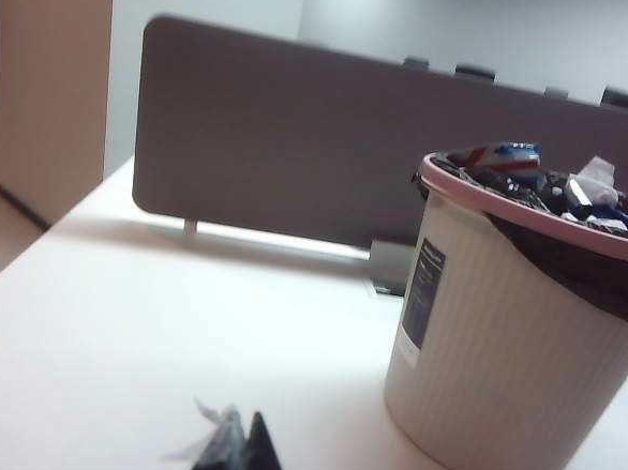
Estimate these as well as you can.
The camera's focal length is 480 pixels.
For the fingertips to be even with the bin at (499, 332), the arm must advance 9.5 inches.
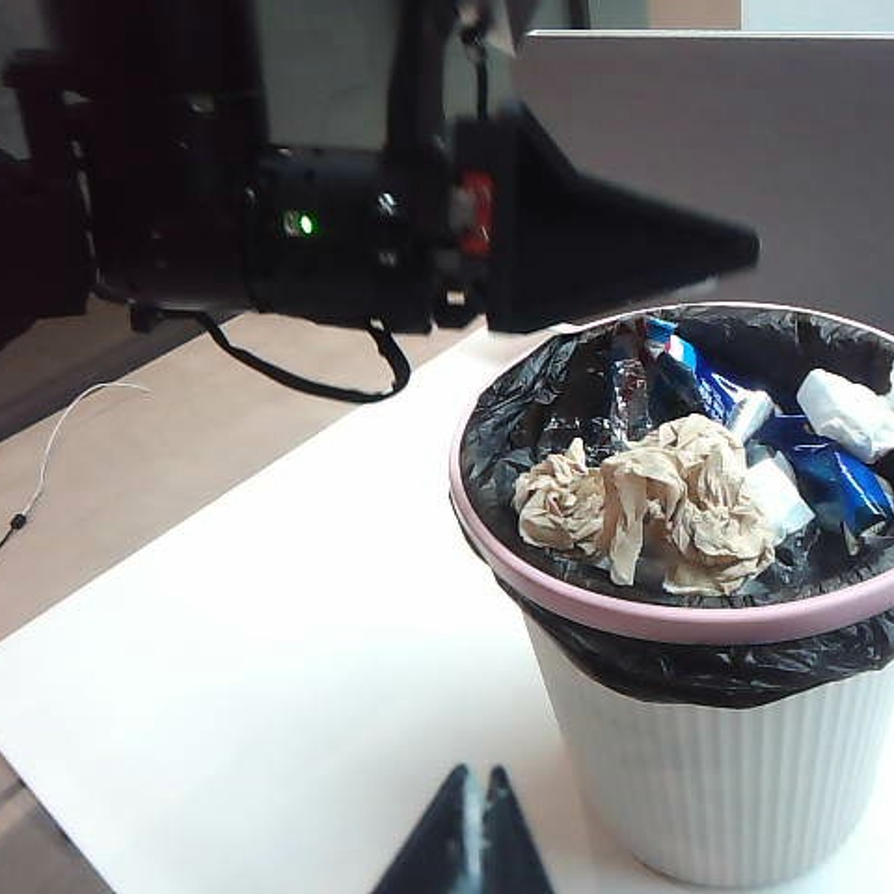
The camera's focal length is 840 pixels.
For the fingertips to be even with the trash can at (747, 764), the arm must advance 7.6 inches.
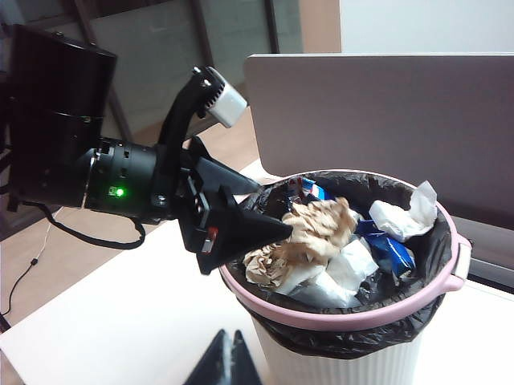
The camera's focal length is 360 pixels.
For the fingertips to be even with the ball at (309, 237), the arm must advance 8.1 inches.
